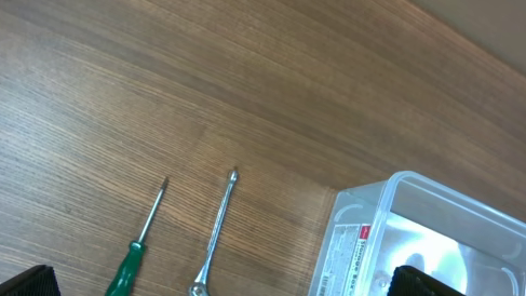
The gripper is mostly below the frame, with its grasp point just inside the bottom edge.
[INFO] end effector approach offset of the white label at pixel (349, 237) (mm): 187
[INFO] the white label at pixel (349, 237) horizontal side vs hand: right
[INFO] TCP correction for the wrench at pixel (198, 292) (mm): left: 26, then down: 185
[INFO] the container at pixel (404, 222) sideways correction (mm): right: 206
